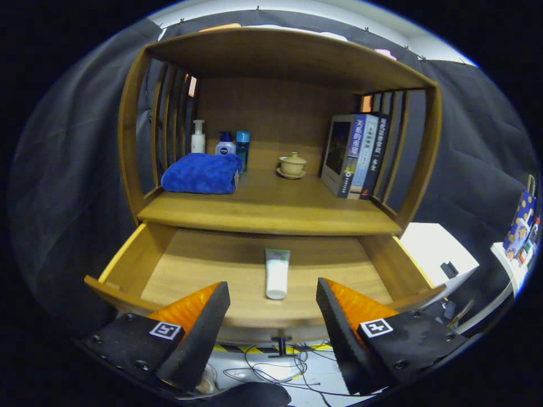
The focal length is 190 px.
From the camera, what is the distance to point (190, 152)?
55.2cm

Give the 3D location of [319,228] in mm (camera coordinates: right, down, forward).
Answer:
(90, 53, 339)

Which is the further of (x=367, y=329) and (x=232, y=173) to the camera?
(x=232, y=173)

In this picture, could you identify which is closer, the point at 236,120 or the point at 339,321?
the point at 339,321

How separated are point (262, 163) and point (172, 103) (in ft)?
1.31

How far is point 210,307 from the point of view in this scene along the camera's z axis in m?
0.10

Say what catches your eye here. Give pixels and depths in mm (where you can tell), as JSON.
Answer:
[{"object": "lidded tea cup", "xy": [293, 164], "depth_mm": 572}, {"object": "countertop", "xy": [269, 206], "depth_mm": 401}, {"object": "knob", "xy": [279, 342]}, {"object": "folded blue towel", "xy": [202, 174], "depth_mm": 398}, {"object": "white pump bottle", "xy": [198, 138], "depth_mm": 535}, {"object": "dark blue-capped bottle", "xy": [225, 144], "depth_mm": 557}]

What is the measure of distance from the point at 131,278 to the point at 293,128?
0.68 metres

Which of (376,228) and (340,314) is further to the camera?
(376,228)

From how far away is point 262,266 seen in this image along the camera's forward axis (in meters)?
0.38

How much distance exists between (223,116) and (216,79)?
174 millimetres

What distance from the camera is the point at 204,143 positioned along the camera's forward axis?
563 millimetres

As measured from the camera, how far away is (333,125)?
56.0 cm

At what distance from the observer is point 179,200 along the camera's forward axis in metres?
0.37

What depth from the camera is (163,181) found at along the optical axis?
38.3 cm

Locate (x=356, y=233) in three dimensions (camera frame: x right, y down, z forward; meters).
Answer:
(0.171, 0.068, 0.343)

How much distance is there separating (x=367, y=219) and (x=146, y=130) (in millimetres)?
1172

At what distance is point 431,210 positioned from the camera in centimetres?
99.7
